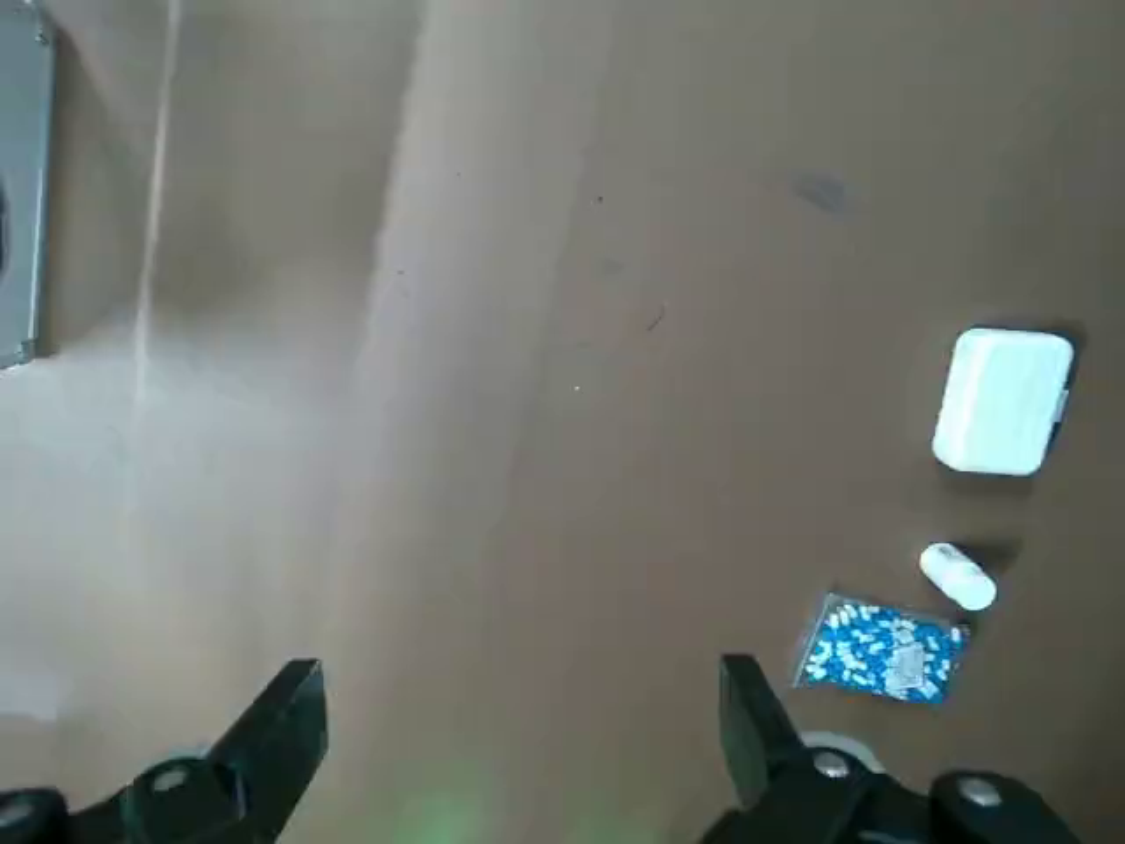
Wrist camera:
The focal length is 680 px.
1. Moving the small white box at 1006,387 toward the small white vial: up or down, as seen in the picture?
down
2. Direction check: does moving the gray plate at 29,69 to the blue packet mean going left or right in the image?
right
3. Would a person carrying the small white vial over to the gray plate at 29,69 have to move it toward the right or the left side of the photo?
left
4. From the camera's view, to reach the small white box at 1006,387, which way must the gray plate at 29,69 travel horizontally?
right
